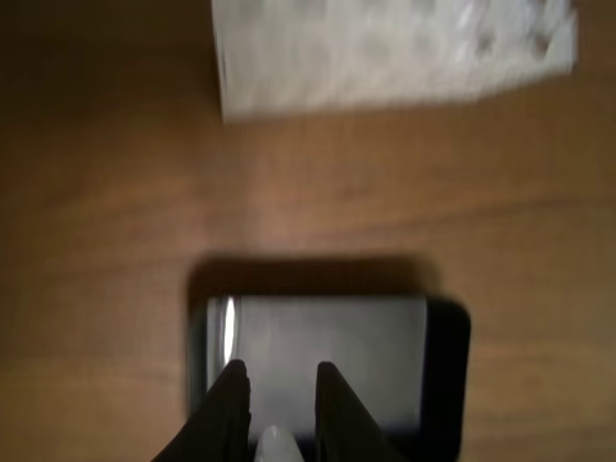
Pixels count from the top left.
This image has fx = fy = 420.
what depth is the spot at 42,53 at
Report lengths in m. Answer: The distance between the lens and the spot at 42,53 is 0.246 metres.
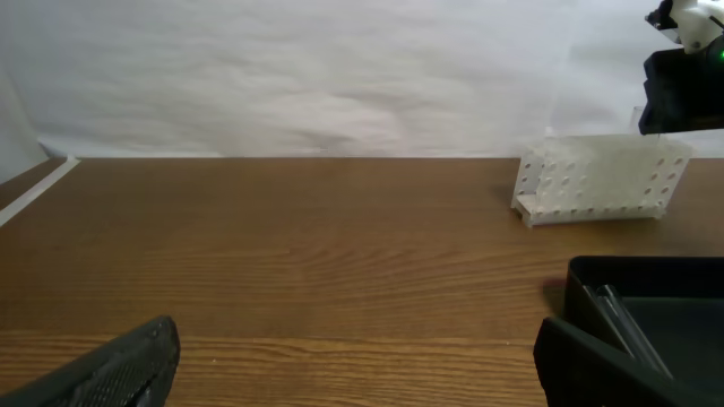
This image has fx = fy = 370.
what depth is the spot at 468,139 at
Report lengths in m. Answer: The distance between the lens and the spot at 468,139 is 0.623 metres.
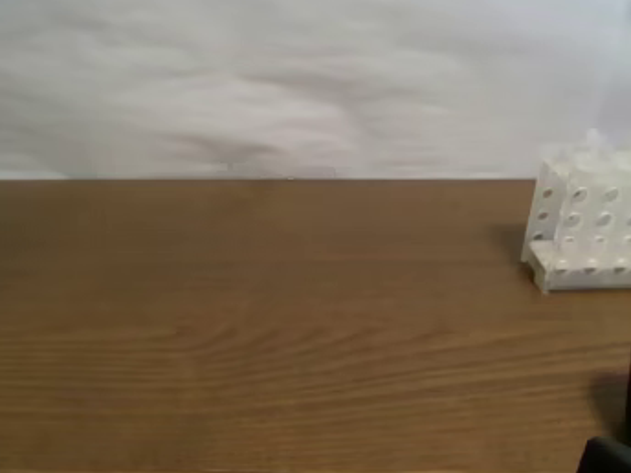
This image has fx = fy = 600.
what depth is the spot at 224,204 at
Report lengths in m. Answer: The distance between the lens and the spot at 224,204 is 0.590 metres.
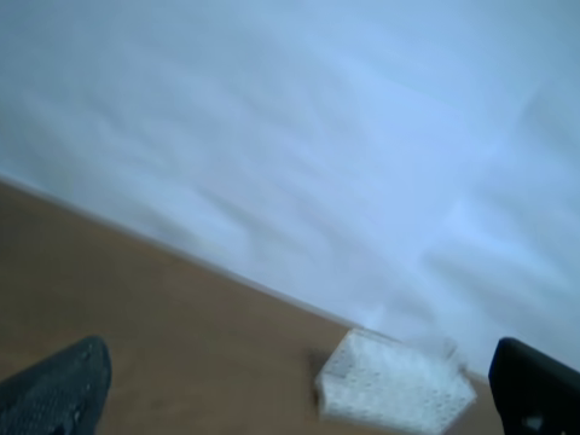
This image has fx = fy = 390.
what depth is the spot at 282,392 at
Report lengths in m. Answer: The distance between the lens and the spot at 282,392 is 0.477 metres.
